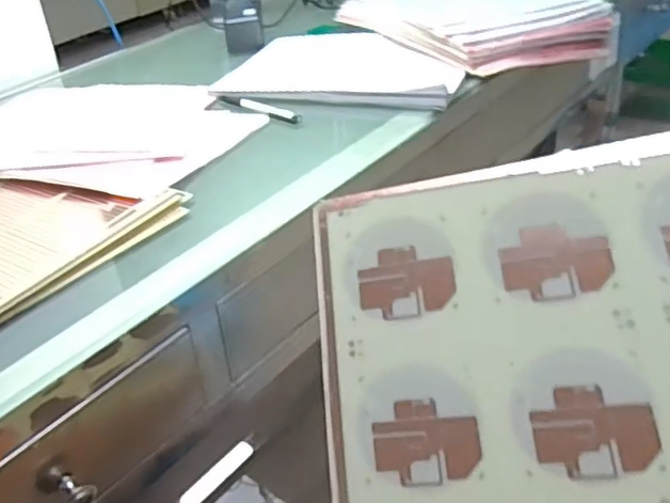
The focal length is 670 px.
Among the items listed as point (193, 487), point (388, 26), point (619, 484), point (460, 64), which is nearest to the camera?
point (619, 484)

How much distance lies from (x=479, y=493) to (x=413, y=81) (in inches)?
21.13

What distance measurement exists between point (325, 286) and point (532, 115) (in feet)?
1.869

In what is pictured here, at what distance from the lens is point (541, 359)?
366mm

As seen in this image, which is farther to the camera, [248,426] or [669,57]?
[669,57]

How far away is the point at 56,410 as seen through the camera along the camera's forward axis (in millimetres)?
430

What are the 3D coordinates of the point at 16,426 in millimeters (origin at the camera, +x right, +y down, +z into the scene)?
(-199, 110, 406)

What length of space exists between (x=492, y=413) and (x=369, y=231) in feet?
0.404

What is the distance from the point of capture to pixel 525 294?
379 mm

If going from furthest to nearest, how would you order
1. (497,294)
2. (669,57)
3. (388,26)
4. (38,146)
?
(669,57) > (388,26) > (38,146) > (497,294)

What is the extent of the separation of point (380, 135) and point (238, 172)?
0.482ft

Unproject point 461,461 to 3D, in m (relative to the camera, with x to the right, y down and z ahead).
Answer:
(0.062, 0.106, 0.358)

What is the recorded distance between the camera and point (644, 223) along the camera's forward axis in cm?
37.4

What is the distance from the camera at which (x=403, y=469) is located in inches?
14.31

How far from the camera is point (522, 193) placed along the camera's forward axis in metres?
0.397

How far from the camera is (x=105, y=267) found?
0.502m

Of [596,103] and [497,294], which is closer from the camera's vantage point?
[497,294]

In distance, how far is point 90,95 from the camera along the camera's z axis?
79.1cm

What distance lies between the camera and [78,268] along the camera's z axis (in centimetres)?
49.9

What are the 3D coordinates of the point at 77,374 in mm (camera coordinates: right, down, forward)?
(-172, 82, 436)

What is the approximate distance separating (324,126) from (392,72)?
0.163 m

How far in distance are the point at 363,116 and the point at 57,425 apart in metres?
0.428
